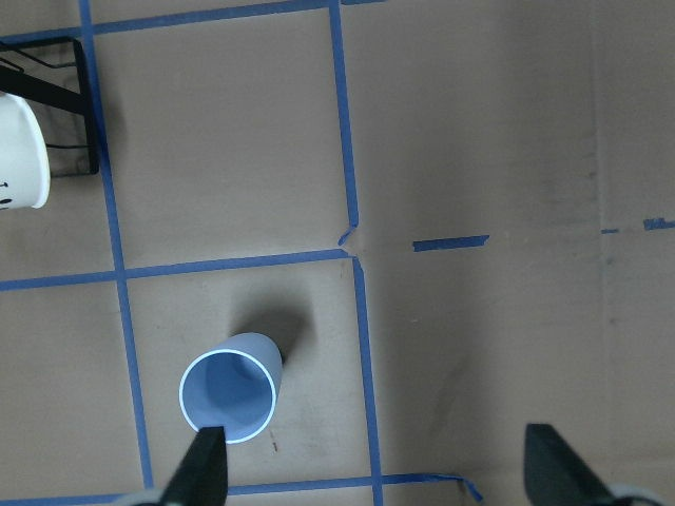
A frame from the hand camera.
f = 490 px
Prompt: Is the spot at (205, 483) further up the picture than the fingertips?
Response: no

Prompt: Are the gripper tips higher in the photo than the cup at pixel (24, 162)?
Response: no

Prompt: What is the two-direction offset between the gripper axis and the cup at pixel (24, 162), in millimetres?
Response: 255 left and 105 up

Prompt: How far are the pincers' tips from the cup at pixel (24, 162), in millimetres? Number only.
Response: 357

